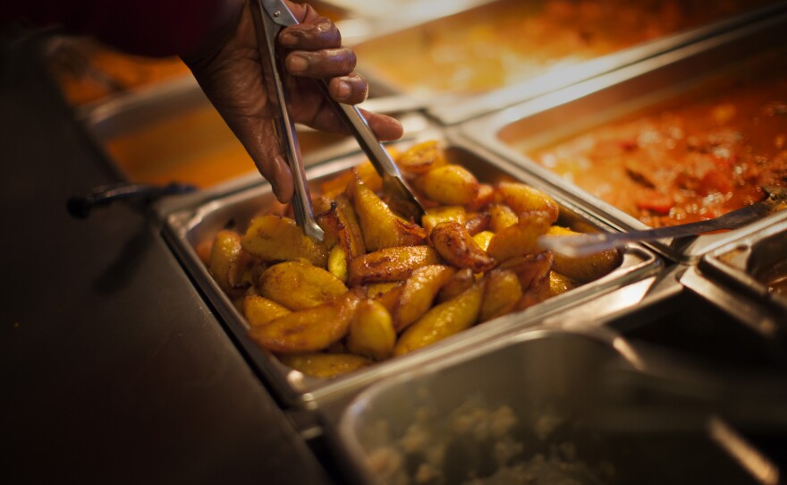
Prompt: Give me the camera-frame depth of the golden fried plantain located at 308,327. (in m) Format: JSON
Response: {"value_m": 0.591}

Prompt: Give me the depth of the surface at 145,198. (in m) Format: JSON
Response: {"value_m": 0.822}

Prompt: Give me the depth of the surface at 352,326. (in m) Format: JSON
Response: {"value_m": 0.592}

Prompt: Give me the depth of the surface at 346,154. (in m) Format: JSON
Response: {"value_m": 0.859}

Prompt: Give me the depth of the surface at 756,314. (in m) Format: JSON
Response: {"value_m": 0.573}

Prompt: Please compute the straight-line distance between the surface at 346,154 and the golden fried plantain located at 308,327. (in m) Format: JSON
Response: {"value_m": 0.299}

